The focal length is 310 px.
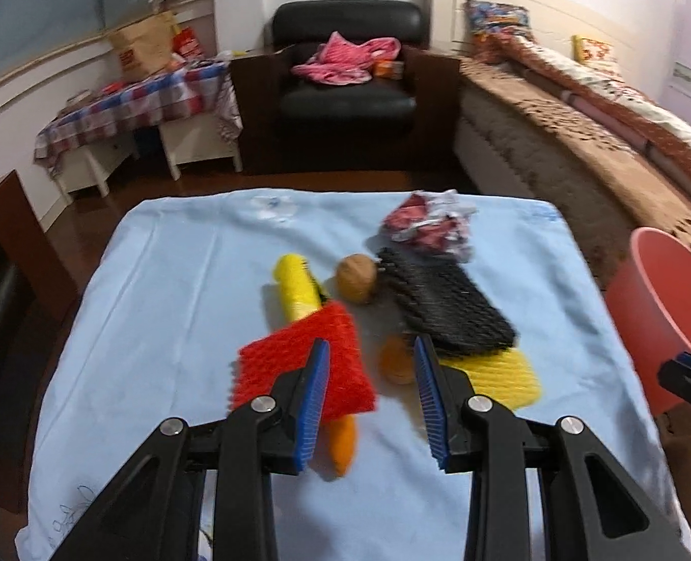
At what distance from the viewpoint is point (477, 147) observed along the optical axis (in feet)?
3.29

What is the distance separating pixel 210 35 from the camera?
1305 millimetres

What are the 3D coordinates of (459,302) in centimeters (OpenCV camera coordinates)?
(7.6, 1.5, 20.0)

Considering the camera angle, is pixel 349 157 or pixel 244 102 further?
pixel 349 157

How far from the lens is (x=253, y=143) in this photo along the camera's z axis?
118.8 centimetres

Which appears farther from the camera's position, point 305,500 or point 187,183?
point 187,183

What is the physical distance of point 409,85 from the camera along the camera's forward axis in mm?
1099

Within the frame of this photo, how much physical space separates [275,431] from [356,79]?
135.8 cm

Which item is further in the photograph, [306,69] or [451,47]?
[451,47]

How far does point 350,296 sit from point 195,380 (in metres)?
0.13

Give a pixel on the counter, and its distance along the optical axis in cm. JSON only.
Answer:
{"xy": [166, 286], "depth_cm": 25.6}

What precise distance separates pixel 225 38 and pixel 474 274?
186.4cm

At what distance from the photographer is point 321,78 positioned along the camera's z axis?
1.09 m

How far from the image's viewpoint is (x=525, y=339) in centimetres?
21.4

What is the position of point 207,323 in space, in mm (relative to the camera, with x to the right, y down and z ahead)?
(-111, 35, 232)

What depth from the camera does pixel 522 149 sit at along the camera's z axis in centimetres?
72.0

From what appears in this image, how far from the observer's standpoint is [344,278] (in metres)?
0.23

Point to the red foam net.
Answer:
(296, 362)

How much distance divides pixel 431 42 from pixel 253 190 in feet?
5.29
